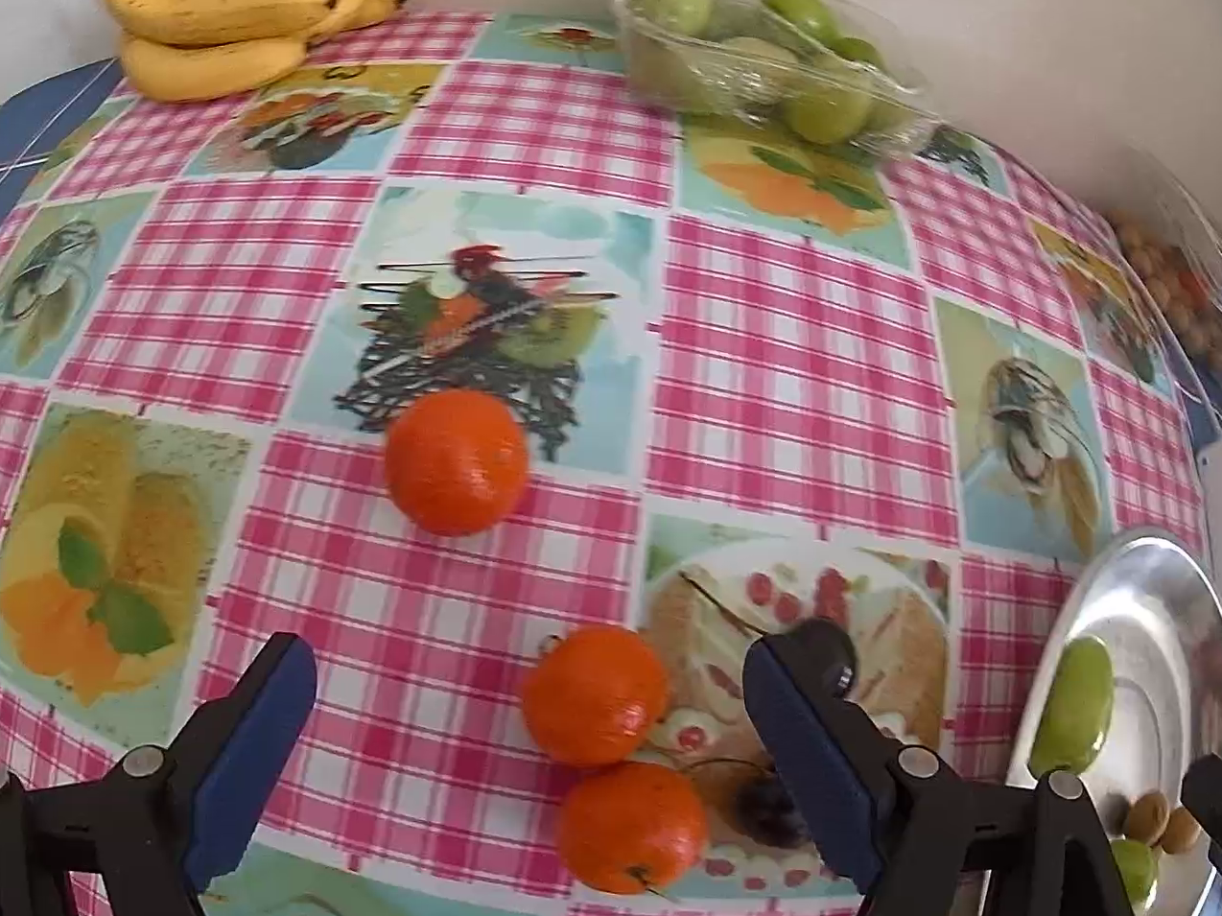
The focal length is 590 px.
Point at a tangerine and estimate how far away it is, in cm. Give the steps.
Position in the image: (457, 451)
Edges: (456, 389), (456, 535)
Apparent span = 535 - 389 = 146 px
True span ~ 3.9 cm
Depth = focal length * true span / apparent span = 590 * 3.9 / 146 = 15.8 cm
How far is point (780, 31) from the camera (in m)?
0.213
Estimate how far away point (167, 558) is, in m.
0.172
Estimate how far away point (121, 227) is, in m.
0.232
